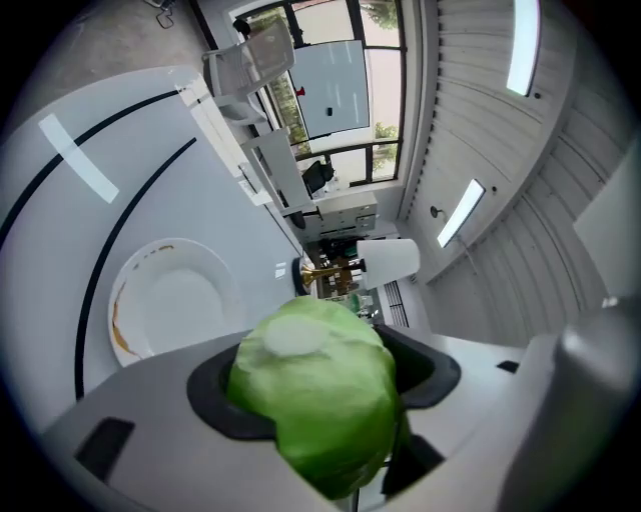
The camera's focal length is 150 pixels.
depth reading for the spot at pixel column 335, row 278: 4.2 m
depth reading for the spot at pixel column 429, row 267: 3.1 m
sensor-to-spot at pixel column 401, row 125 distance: 2.1 m
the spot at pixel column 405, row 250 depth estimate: 0.4 m
